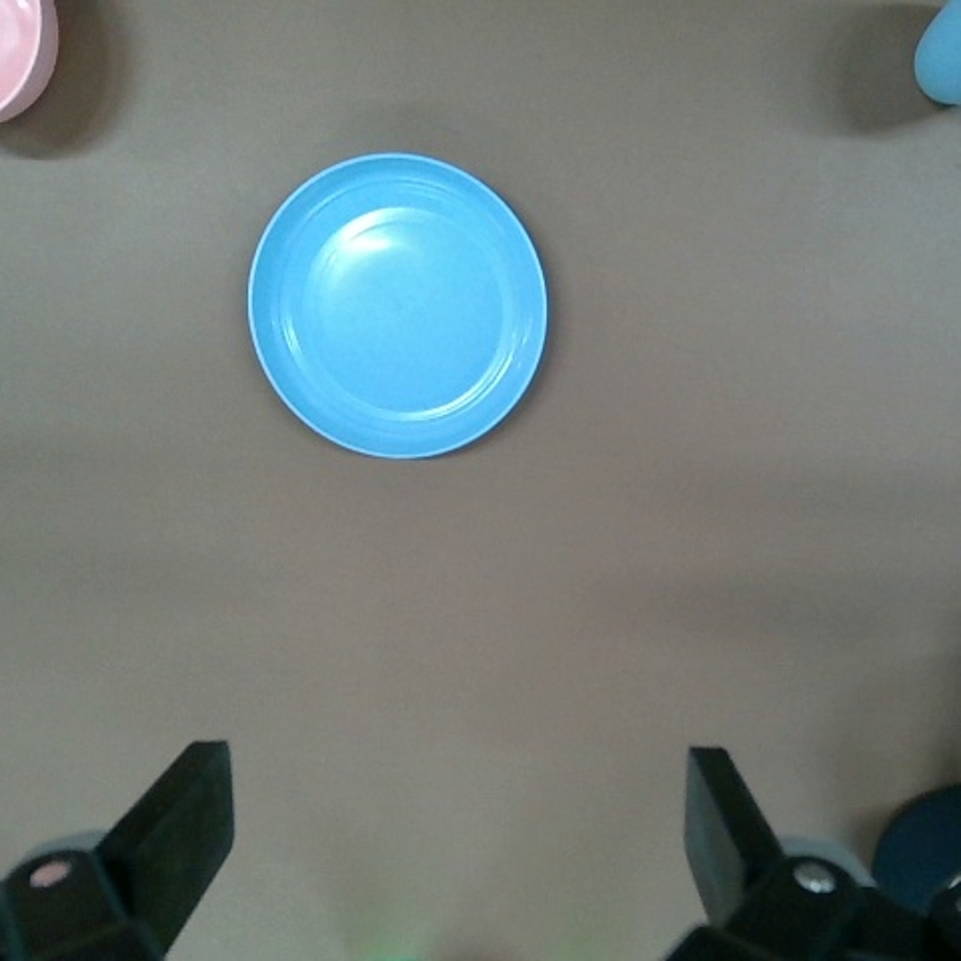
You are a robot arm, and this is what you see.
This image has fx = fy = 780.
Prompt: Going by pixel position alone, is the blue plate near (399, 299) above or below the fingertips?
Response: The blue plate near (399, 299) appears above the fingertips in the image.

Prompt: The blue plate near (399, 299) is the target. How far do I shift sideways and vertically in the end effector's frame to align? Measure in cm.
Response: In the gripper's frame, pointing the fingers straight at the blue plate near (399, 299) calls for a shift of 6.6 centimeters left and 14.2 centimeters up.

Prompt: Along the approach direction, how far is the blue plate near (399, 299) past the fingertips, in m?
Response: Still 0.384 meters.

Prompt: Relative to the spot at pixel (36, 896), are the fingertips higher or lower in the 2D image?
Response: The fingertips are higher in the 2D image.

